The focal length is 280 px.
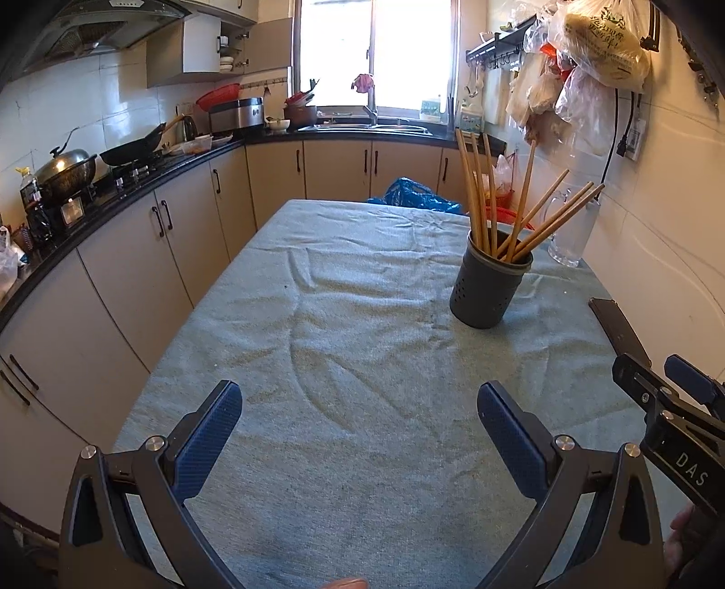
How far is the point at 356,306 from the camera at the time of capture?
0.34 metres

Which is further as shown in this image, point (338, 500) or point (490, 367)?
point (490, 367)

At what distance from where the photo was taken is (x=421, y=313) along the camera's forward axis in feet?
1.11

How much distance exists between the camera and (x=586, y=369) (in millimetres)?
268

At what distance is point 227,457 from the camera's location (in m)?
0.19

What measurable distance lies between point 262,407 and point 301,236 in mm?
327

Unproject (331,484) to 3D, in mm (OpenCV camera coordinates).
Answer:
(-22, 143, 185)

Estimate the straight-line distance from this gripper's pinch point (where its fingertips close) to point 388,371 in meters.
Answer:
0.15

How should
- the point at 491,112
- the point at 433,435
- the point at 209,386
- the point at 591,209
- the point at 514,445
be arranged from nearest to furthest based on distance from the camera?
the point at 514,445, the point at 433,435, the point at 209,386, the point at 591,209, the point at 491,112

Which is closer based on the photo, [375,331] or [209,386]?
[209,386]

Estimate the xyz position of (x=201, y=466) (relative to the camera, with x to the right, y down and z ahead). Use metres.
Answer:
(-0.053, 0.055, 0.070)

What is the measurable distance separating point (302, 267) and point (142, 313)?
813 mm

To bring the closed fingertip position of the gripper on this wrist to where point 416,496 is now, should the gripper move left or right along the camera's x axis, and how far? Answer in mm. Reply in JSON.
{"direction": "right", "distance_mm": 44}

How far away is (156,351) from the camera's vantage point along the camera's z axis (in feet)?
2.86

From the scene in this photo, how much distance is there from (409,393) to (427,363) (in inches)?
1.69

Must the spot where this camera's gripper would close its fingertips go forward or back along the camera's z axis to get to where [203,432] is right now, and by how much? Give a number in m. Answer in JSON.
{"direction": "back", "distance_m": 0.054}

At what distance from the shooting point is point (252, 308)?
332mm

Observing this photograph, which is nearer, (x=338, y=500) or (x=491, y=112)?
(x=338, y=500)

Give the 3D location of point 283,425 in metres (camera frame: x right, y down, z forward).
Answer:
(-0.067, 0.109, 0.222)

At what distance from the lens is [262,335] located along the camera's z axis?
30.0cm

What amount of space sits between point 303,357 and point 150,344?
938 mm

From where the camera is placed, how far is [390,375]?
0.27m

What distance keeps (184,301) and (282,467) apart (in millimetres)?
1120

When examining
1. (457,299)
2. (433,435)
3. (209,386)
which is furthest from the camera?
(457,299)

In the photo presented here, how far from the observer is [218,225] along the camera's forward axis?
48.96 inches

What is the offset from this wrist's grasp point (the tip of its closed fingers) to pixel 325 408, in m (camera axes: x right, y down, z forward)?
(-0.032, 0.062, 0.108)

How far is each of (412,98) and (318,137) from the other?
0.85 meters
